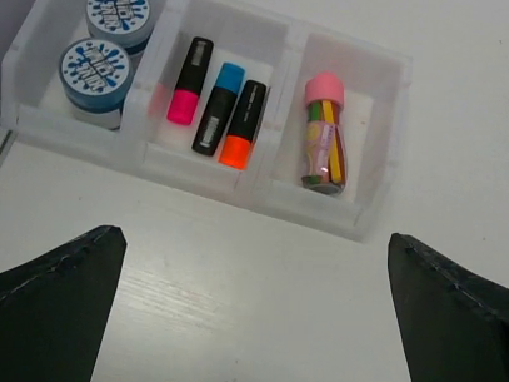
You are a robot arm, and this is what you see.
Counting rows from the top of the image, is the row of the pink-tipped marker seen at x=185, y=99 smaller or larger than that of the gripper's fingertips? Smaller.
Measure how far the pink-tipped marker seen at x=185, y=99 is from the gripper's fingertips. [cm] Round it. About 38 centimetres.
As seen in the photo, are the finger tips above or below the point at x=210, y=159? Below.
